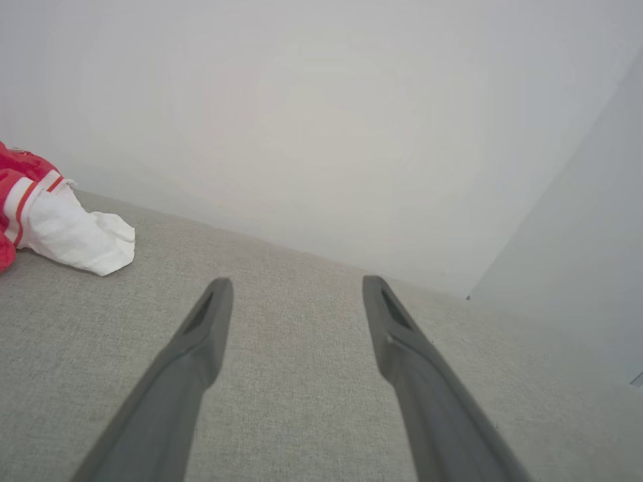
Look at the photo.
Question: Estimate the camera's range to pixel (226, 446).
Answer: 8 inches.

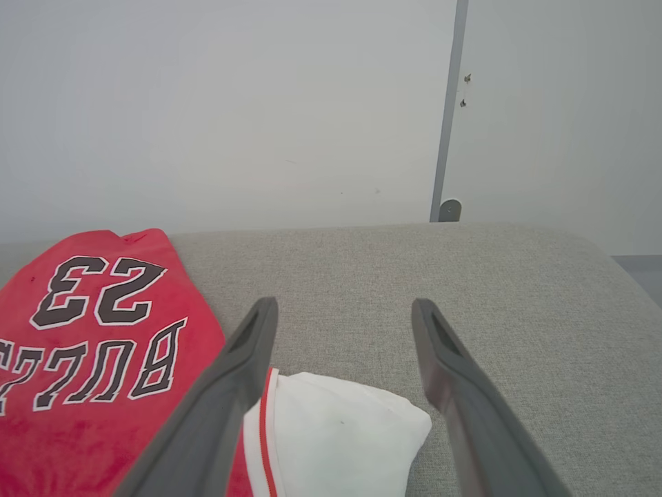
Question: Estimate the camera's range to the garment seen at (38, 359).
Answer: 9 inches.

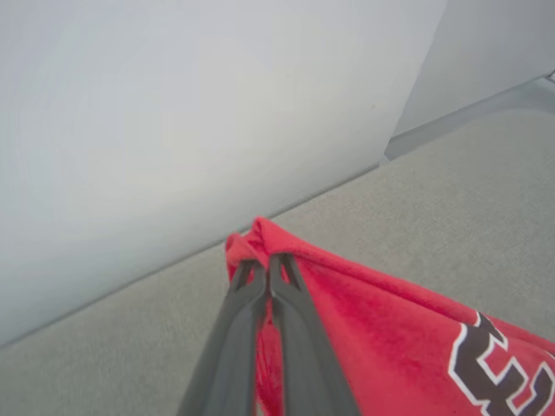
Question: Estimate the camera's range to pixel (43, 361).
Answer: 9 inches.

